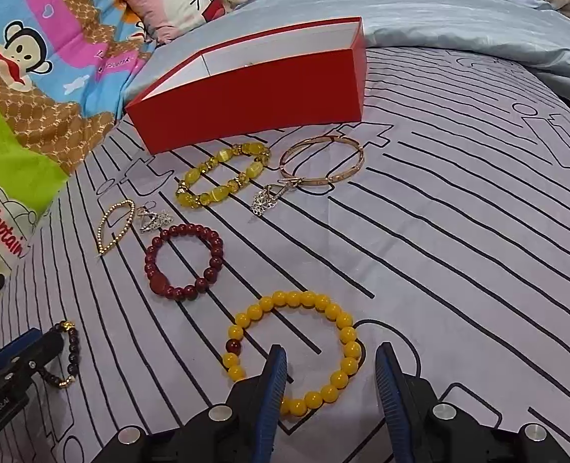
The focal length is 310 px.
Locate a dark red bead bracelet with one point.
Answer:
(182,261)

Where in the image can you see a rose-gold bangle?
(323, 161)

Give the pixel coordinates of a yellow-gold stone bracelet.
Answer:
(223, 176)

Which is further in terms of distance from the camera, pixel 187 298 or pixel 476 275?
pixel 187 298

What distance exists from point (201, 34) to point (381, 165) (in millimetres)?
769

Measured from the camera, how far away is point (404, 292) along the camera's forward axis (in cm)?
13.8

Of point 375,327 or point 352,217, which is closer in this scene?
point 375,327

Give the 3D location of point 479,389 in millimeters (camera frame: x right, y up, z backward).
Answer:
(79, -63, -97)

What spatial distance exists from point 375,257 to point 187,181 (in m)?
0.168

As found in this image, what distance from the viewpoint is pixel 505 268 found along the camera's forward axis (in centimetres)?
12.7

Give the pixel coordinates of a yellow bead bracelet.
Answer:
(298,301)

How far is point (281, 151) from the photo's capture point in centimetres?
24.3

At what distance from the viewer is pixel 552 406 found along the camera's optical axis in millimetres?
78

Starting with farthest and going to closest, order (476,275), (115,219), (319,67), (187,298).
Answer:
1. (115,219)
2. (319,67)
3. (187,298)
4. (476,275)

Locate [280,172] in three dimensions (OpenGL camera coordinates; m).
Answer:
(-0.004, 0.043, -0.226)

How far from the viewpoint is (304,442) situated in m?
0.105

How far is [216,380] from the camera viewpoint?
135mm

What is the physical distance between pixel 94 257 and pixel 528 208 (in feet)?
1.066

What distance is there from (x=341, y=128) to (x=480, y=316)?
18.3 cm

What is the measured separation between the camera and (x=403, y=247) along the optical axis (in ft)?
0.508

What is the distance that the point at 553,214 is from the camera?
137 millimetres
